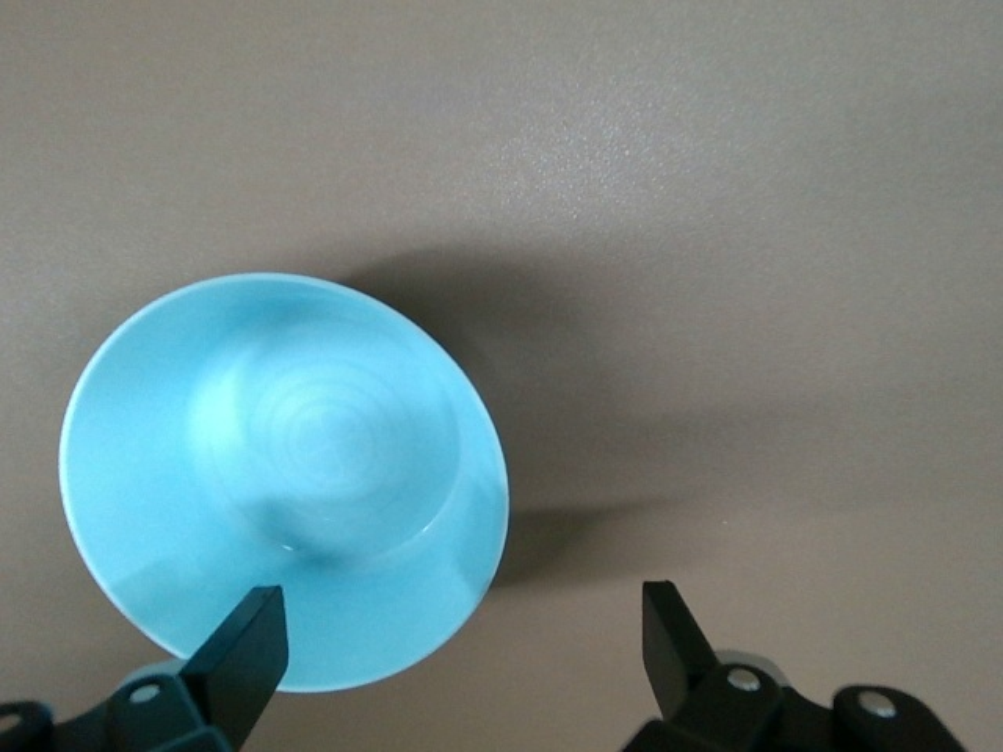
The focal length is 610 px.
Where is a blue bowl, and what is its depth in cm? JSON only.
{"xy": [282, 478], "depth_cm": 20.0}
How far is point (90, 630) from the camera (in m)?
0.222
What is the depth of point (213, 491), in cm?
19.5
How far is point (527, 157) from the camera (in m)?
0.180
